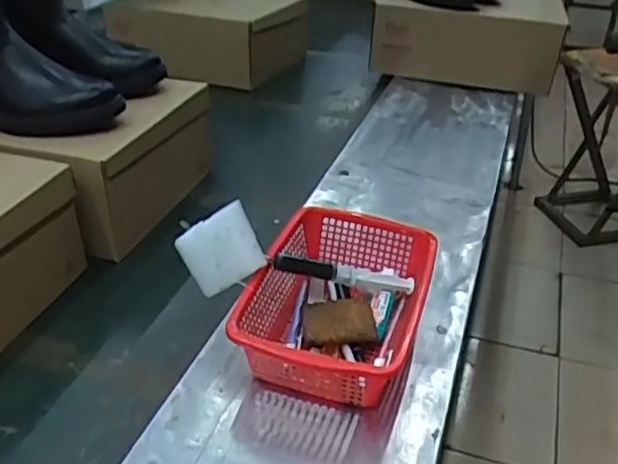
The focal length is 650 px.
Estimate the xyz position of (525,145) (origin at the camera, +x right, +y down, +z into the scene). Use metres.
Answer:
(0.786, -0.314, 2.349)

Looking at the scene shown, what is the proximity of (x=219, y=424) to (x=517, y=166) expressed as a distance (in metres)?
2.05

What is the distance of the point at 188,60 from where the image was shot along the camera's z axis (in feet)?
3.78

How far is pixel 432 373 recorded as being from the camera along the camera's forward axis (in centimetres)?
58.9

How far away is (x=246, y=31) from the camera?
107.2cm

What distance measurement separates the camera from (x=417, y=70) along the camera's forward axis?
115.7cm

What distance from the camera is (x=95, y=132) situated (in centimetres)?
75.3

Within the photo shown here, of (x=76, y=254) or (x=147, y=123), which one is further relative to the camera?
(x=147, y=123)

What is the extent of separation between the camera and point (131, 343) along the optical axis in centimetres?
63.7

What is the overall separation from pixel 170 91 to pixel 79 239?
24.4 centimetres

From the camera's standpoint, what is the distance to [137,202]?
2.419 ft

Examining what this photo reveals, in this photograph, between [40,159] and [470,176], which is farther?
[470,176]

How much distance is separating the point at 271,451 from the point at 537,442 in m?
1.17

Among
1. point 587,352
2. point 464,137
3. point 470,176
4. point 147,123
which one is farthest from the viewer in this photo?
point 587,352

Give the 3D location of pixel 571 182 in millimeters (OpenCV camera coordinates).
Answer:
(1018, -191, 2512)

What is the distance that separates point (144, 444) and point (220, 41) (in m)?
0.74

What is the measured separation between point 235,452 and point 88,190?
13.29 inches

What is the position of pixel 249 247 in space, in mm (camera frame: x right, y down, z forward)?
(-53, 14, 581)

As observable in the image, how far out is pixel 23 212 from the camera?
2.077 ft

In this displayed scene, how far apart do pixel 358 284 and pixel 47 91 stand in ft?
1.33

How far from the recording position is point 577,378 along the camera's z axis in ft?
5.43

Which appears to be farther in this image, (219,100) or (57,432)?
(219,100)

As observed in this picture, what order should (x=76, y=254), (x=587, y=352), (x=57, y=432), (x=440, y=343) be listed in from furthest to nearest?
(x=587, y=352)
(x=76, y=254)
(x=440, y=343)
(x=57, y=432)
